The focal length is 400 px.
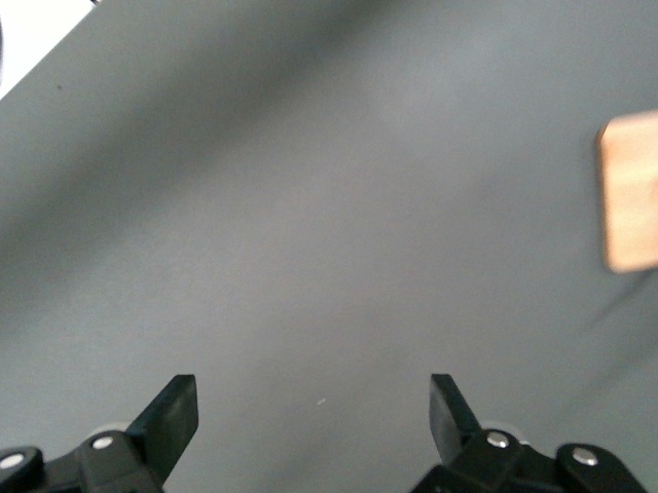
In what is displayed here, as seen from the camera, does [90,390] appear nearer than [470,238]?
No

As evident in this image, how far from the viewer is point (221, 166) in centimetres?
44.1

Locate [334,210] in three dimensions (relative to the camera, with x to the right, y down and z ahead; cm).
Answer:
(0.3, -4.3, 44.6)

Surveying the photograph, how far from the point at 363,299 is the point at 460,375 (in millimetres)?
151

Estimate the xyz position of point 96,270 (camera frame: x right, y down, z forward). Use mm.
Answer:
(-277, 27, 464)

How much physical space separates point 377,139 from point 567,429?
422mm

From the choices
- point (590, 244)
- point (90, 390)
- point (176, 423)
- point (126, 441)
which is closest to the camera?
point (126, 441)

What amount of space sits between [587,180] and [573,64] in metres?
0.124

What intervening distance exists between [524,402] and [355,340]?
0.222 meters

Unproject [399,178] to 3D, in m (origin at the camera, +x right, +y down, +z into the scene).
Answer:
(0.075, -0.077, 0.439)

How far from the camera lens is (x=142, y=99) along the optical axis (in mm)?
430

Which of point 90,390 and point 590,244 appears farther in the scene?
point 90,390

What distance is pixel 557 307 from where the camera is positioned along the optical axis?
460mm

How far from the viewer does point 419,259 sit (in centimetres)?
45.4

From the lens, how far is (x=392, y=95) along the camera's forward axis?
424mm

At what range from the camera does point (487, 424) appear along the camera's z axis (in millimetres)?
483

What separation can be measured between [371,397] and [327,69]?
1.253 feet

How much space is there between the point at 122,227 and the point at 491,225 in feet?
1.377

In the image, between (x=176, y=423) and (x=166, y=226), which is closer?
(x=176, y=423)

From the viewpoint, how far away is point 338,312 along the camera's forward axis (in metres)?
0.466

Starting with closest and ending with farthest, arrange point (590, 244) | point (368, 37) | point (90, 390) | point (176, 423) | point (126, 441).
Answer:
point (126, 441)
point (176, 423)
point (368, 37)
point (590, 244)
point (90, 390)

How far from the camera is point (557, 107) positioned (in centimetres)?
42.2

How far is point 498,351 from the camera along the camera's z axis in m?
0.470
